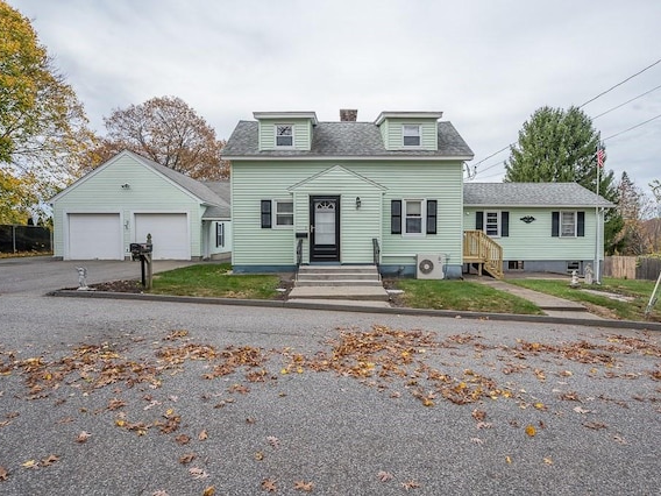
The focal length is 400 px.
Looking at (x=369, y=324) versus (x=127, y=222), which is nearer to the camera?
(x=369, y=324)

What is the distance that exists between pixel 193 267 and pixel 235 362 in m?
12.4

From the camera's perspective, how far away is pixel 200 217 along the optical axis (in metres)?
20.8

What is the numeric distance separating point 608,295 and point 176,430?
39.2 feet

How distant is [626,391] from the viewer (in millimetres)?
4374

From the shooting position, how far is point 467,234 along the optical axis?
16.1m

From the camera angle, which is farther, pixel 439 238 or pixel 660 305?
pixel 439 238

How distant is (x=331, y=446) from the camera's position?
3148mm

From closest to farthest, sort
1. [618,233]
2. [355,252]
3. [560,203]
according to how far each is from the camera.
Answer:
1. [355,252]
2. [560,203]
3. [618,233]

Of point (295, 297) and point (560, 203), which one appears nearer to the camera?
point (295, 297)

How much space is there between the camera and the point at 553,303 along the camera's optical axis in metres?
9.52

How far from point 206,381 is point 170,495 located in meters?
1.98

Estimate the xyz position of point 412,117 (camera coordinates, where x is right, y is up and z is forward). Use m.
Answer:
(3.04, 4.84, 14.60)

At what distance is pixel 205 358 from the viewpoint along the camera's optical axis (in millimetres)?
5325

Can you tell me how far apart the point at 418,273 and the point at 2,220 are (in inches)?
887

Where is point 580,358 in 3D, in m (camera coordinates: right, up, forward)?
(3.61, -1.59, 5.67)

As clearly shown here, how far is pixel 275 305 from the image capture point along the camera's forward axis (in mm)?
9397

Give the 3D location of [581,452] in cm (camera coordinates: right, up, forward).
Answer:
(197, -161, 308)

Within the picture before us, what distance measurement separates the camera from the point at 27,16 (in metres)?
21.9

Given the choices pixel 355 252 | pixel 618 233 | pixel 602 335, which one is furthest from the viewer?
pixel 618 233

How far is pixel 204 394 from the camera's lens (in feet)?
13.6

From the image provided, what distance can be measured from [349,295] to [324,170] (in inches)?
215

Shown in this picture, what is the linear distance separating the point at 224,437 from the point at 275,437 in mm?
418
